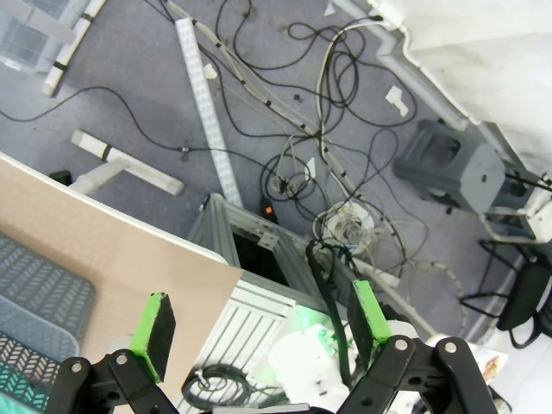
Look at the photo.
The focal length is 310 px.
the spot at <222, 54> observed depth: 1.119 m
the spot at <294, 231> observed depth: 1.430 m
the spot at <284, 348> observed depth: 0.655 m
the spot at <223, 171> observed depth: 1.254 m
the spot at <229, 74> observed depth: 1.153 m
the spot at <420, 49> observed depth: 1.074 m
